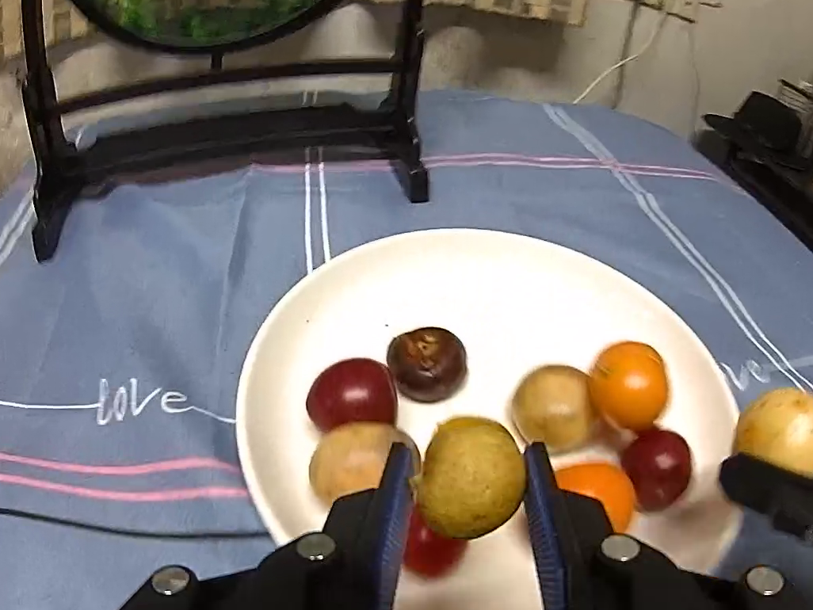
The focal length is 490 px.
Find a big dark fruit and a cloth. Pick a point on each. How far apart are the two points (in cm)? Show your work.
Big dark fruit: pixel (427, 360), depth ≈ 24.2 cm
Cloth: pixel (75, 384), depth ≈ 21.4 cm
Offset in the image plane ≈ 20.7 cm
Depth offset = 24.2 - 21.4 = 2.8 cm
Total distance = sqrt(offset in the image plane^2 + depth offset^2) = sqrt(20.7^2 + 2.8^2) = 20.9 cm
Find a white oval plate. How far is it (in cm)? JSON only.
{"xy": [524, 303], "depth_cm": 30.9}
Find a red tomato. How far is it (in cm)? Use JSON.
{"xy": [432, 556], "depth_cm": 17.1}
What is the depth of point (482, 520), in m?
0.109
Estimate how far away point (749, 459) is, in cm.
12.8
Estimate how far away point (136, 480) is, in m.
0.188
